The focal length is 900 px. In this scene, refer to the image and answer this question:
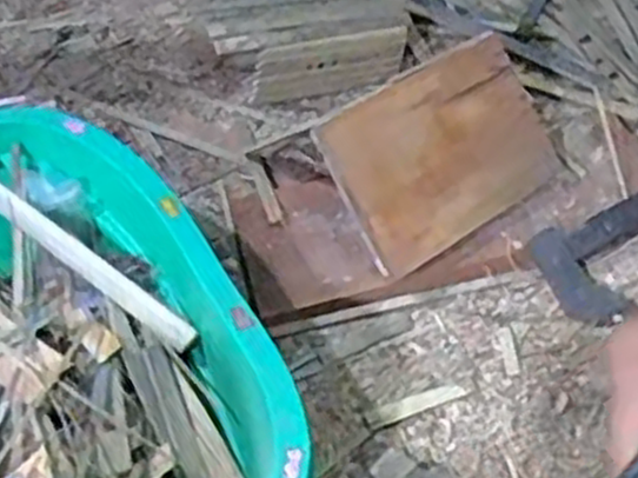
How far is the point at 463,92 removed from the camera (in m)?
1.08

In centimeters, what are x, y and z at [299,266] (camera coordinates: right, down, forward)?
(-2.3, 3.3, 108.7)

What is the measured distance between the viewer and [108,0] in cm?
161.8

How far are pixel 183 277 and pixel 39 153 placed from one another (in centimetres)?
25.8

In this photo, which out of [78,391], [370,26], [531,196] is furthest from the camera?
[370,26]

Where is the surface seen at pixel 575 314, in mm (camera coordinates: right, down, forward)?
(296, 87, 1032)

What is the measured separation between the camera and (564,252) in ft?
3.45

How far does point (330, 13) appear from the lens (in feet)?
4.34

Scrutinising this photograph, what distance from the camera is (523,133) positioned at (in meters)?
1.11

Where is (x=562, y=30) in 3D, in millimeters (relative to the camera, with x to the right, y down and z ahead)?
(389, -334, 1414)

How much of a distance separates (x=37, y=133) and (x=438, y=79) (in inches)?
19.30

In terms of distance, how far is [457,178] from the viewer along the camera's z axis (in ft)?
3.50

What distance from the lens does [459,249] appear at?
1.06m

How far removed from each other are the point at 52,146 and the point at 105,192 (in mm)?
93

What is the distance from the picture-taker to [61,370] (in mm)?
932

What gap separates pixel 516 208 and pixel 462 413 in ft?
0.90

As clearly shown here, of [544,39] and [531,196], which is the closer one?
[531,196]

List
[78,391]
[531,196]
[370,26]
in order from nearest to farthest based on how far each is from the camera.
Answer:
[78,391] < [531,196] < [370,26]

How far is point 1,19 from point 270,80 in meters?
0.58

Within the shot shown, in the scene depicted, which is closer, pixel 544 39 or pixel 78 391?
pixel 78 391

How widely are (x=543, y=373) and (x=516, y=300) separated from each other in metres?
0.11

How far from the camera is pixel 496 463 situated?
92.8cm
